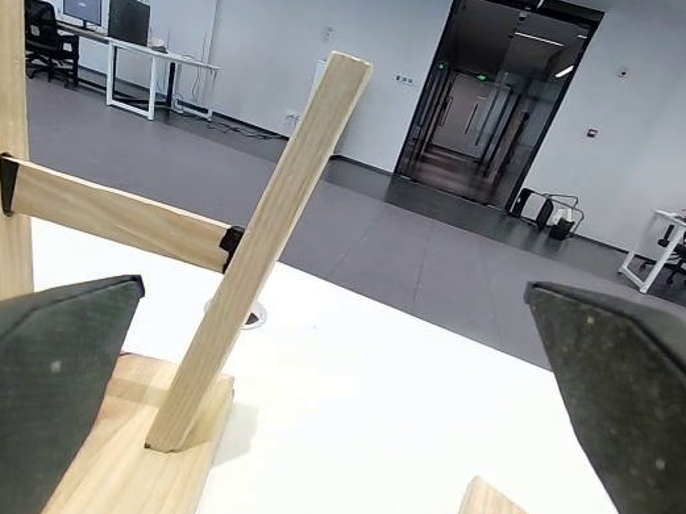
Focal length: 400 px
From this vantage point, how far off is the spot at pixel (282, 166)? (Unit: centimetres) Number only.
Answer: 17.4
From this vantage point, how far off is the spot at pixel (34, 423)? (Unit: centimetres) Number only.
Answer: 5.9
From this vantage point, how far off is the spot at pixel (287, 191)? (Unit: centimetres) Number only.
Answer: 17.7
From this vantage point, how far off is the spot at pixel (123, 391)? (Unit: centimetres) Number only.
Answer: 22.9
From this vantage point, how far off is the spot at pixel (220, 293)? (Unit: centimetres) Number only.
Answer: 18.9
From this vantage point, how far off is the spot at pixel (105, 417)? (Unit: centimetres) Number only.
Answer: 21.1
